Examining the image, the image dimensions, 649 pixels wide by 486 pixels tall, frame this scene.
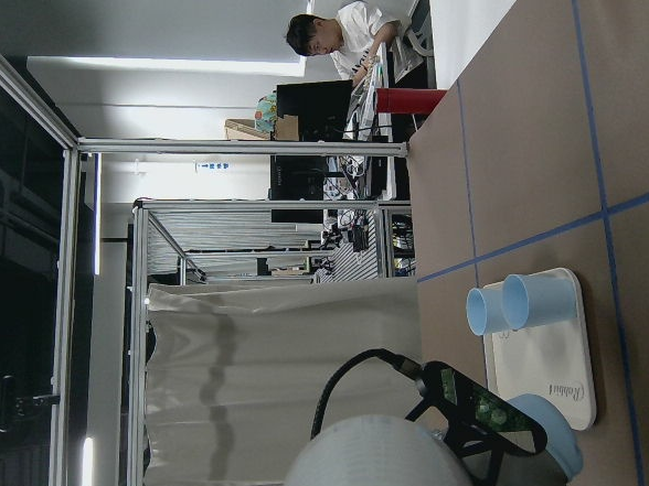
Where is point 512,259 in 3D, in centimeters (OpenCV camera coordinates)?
(32.5, 2.9, 87.4)

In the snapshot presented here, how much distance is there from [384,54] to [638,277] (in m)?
1.83

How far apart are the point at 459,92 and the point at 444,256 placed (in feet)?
1.23

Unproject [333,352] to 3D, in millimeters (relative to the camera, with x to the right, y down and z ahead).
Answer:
(36, 415, 1935)

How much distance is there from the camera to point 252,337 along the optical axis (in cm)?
192.6

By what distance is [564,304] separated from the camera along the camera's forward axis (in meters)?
0.68

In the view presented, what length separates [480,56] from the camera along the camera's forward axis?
98.6 cm

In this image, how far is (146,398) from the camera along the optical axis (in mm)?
1849

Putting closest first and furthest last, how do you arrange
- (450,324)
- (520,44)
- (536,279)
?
(536,279) → (520,44) → (450,324)

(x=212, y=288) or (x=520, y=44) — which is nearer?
(x=520, y=44)

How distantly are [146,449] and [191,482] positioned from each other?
204mm

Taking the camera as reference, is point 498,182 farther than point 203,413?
No

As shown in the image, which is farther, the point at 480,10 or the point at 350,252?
the point at 350,252

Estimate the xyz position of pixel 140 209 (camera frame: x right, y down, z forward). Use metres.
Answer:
(-0.733, -0.132, 2.053)

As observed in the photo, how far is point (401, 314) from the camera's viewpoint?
6.416ft

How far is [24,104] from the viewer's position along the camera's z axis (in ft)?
3.52

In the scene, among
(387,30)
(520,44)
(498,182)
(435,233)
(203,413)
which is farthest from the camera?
(387,30)

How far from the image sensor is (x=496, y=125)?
0.93 meters

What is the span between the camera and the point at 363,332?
194.9 centimetres

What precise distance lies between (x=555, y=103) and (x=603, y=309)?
11.99 inches

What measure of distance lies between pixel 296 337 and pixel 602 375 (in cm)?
138.1

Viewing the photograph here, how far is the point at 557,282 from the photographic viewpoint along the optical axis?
691mm

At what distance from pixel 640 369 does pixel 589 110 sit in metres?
0.33
